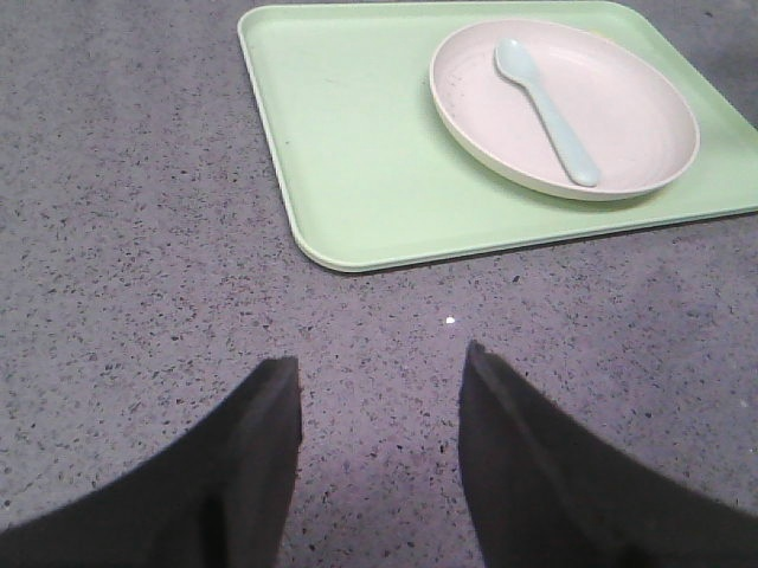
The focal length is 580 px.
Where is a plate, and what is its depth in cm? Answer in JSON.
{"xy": [630, 117], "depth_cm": 45.6}
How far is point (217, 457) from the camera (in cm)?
7.9
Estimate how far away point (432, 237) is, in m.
0.355
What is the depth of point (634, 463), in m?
0.077
